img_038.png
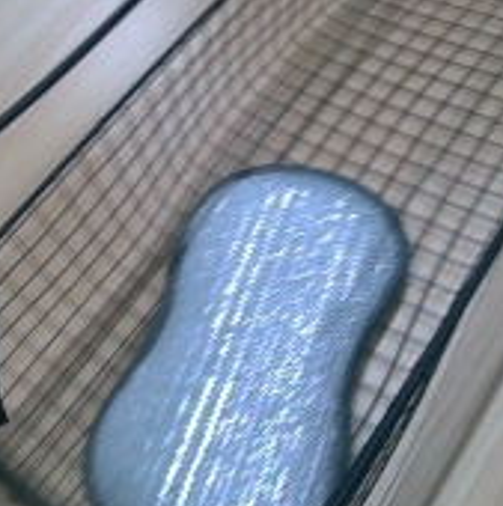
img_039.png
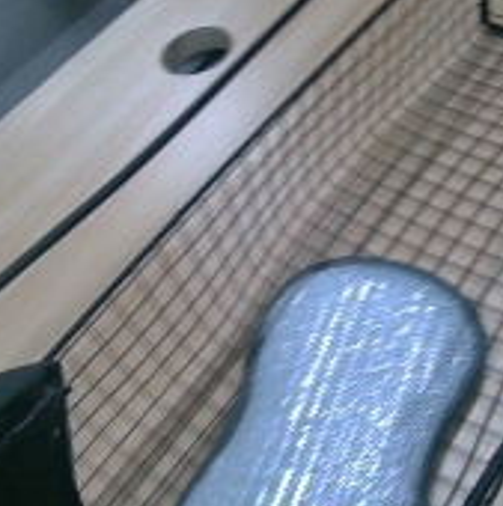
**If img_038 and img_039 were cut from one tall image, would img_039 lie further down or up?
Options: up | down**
up

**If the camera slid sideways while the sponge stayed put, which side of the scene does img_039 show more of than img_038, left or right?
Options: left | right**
left

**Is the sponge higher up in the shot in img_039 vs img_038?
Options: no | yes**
no

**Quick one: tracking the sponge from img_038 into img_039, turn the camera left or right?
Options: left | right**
right

